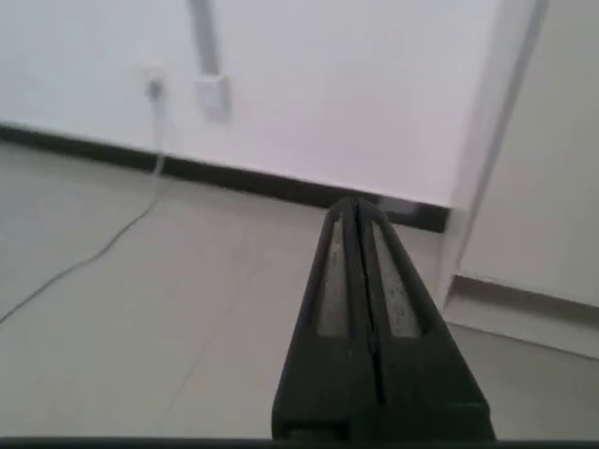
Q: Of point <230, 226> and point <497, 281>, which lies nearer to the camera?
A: Point <497, 281>.
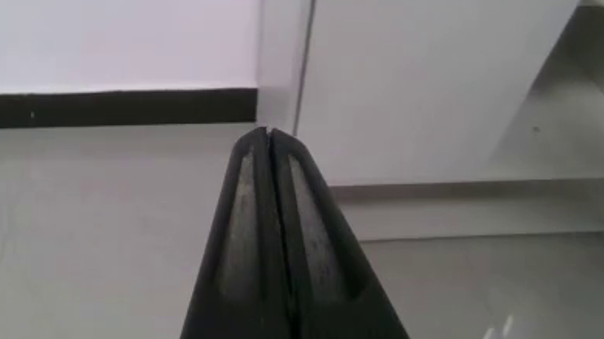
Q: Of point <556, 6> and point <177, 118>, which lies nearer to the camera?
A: Point <556, 6>.
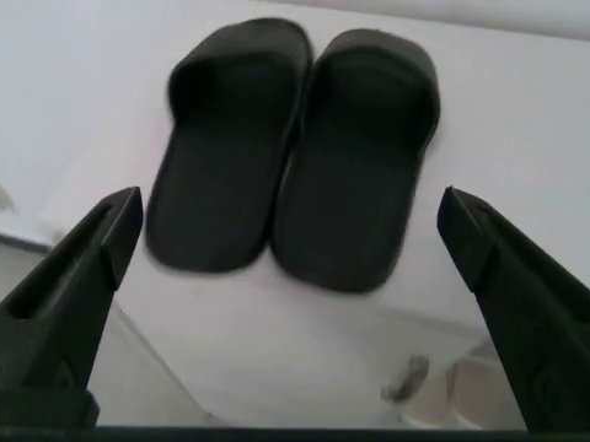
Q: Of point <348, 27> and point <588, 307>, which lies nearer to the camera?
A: Point <588, 307>.
